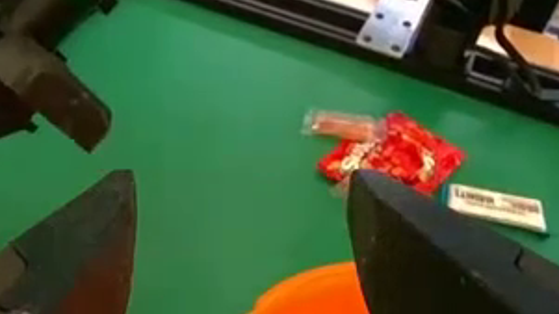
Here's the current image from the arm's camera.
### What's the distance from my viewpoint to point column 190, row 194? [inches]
18.8 in

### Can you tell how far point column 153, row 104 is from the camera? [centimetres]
54.3 cm

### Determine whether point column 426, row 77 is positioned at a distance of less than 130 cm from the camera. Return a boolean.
true

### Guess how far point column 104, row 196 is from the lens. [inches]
3.5 in

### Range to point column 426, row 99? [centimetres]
62.1 cm

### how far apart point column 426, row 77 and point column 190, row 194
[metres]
0.290 m

